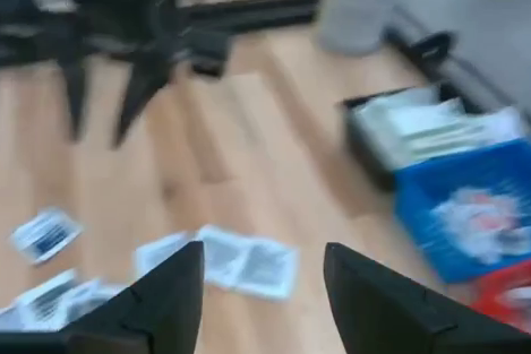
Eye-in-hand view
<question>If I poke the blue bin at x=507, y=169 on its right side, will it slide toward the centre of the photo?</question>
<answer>yes</answer>
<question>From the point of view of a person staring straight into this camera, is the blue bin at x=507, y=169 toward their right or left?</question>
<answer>left</answer>
